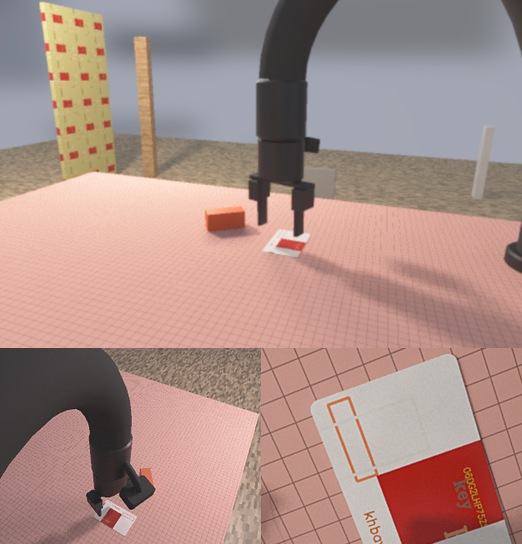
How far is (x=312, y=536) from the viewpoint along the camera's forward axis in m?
0.142

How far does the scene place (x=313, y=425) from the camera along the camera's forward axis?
0.134 meters

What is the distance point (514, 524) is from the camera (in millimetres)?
145

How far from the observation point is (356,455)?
0.136 metres

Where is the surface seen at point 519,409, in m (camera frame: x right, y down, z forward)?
(0.046, -0.013, 0.136)

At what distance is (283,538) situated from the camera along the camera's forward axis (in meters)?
0.142

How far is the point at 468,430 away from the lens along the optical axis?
5.35 inches

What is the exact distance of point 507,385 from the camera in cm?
13.4

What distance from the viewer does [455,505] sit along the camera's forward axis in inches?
5.56

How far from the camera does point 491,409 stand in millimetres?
136
